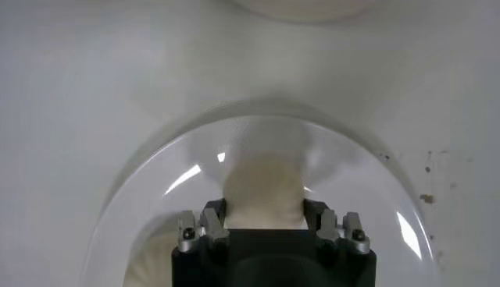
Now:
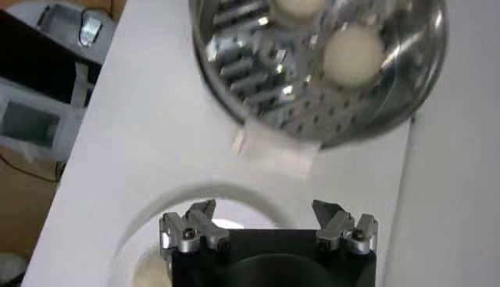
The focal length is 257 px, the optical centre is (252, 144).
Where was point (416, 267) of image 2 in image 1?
out of view
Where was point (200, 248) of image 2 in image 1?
on the gripper
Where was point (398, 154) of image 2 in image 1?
out of view
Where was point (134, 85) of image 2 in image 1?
out of view
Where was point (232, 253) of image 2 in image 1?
on the gripper
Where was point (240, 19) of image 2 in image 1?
out of view
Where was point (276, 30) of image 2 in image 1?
out of view
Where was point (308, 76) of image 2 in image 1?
out of view
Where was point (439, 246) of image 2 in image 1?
out of view
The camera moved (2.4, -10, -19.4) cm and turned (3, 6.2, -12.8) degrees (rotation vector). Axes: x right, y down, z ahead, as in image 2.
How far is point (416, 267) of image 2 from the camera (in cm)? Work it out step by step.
In image 1: out of view, so can't triangulate
Depth ~ 42.7 cm
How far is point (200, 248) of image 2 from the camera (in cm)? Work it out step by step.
In image 1: it moves with the camera, so can't triangulate
Depth ~ 14.6 cm
